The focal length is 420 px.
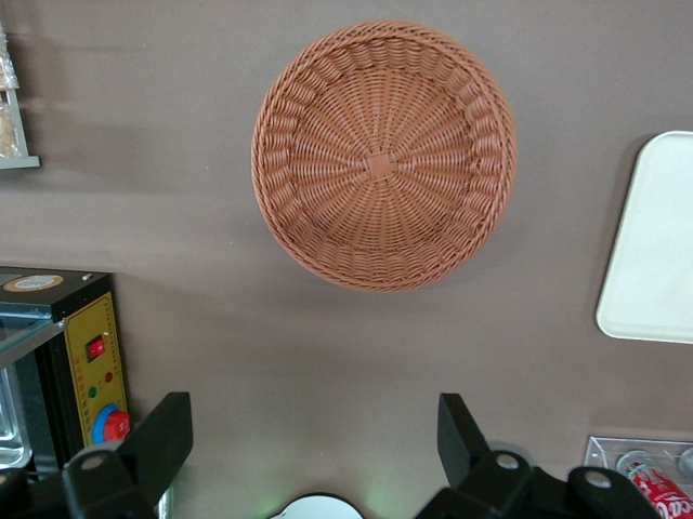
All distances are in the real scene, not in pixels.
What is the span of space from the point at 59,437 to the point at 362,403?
0.39 m

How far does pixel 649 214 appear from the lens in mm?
517

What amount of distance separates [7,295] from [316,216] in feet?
1.22

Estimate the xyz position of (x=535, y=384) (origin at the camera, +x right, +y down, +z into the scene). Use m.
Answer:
(0.266, 0.171, 0.597)

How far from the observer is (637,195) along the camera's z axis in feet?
1.67

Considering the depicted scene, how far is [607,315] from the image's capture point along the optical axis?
22.01 inches

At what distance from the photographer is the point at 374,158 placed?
50.5cm

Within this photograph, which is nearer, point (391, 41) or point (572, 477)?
point (572, 477)

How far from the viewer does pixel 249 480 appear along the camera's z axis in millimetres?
677

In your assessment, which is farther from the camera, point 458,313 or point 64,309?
point 458,313

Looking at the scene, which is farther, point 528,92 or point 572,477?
point 528,92

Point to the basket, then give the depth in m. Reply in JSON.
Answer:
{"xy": [384, 158], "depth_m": 0.505}

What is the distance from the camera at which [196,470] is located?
2.220 feet

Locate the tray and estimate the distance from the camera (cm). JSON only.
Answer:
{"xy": [654, 250], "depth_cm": 53.0}

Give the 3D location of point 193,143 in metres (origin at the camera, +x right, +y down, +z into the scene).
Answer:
(-0.195, -0.153, 0.523)

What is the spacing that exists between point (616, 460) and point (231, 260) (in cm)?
63.2

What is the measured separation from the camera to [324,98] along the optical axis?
1.589 ft

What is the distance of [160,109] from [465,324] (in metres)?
0.48

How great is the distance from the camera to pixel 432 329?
0.58 meters
